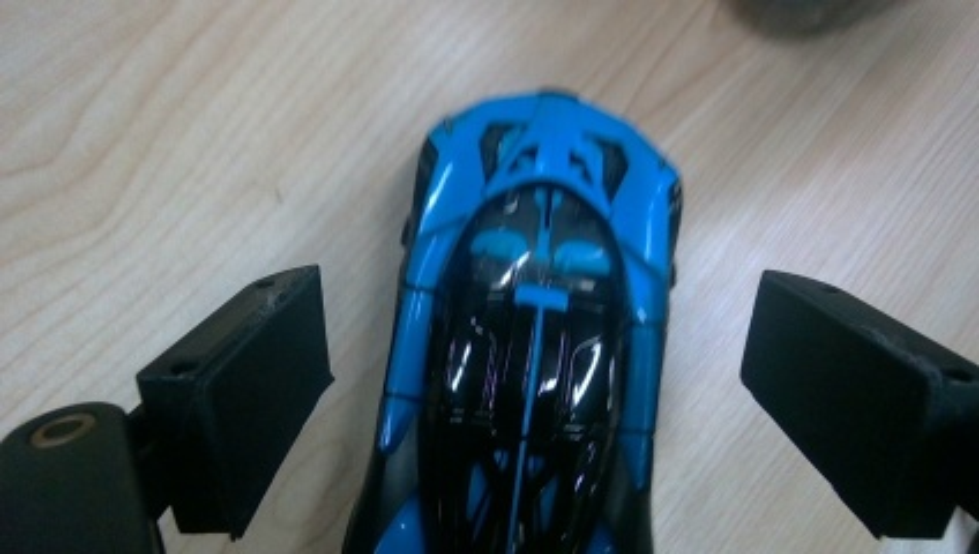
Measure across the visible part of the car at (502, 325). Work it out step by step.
True size ~ 6.2 cm
Edge pixels: (396, 316), (663, 339)
Size in the image = sqrt((663 - 396)**2 + (339 - 316)**2) = 268 px
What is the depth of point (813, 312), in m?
0.080
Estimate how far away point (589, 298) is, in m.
0.111
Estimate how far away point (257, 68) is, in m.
0.154
